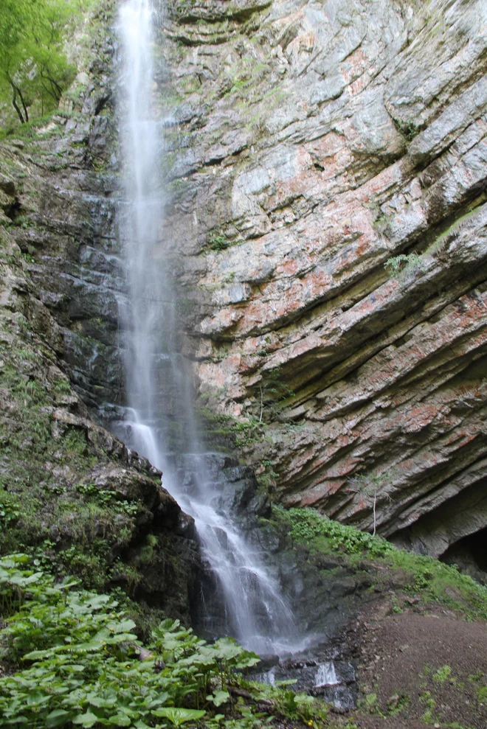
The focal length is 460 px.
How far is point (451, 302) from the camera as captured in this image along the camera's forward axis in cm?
1034

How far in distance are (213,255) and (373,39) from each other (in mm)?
7278

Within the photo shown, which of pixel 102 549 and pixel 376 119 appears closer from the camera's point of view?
pixel 102 549

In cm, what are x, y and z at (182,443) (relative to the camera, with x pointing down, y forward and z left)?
(184, 1073, 142)

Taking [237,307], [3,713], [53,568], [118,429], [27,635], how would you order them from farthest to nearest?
[237,307], [118,429], [53,568], [27,635], [3,713]

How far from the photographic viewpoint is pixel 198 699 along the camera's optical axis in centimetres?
302

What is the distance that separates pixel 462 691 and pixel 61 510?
467 cm

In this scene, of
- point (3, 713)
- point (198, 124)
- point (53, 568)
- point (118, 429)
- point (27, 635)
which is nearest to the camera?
point (3, 713)

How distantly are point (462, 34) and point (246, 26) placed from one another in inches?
382

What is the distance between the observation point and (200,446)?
35.8 feet

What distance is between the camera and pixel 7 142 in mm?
14930

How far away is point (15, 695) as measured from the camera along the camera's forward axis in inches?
87.7

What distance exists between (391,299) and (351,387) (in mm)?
2378

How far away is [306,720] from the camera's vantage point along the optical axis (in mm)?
3465

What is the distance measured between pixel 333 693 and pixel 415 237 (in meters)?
8.89

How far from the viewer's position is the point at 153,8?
19641 millimetres

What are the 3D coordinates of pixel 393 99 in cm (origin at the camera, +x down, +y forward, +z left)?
(-649, 1130, -368)

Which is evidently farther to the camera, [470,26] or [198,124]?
[198,124]

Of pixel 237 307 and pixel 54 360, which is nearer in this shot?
pixel 54 360

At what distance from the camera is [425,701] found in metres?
4.68

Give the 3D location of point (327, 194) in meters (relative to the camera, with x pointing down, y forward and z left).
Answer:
(-4.40, 11.96, -2.19)

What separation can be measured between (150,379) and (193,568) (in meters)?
5.91

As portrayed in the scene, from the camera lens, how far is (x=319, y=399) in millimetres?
11750
